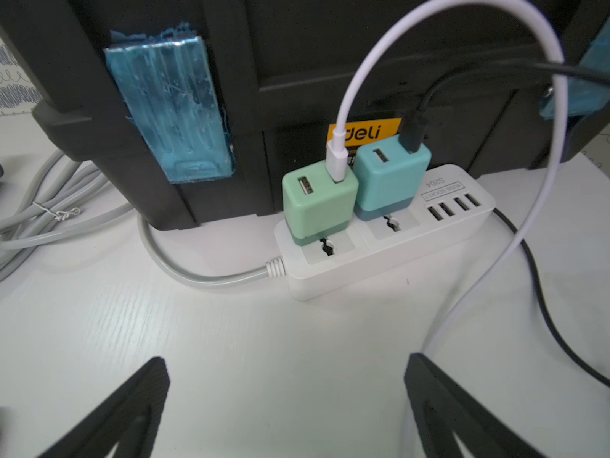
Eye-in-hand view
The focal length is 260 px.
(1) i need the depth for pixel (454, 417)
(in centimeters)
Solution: 7.4
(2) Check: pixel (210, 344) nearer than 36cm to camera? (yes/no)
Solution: yes
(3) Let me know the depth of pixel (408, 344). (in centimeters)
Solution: 17.3
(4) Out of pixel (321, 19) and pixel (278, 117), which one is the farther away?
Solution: pixel (278, 117)
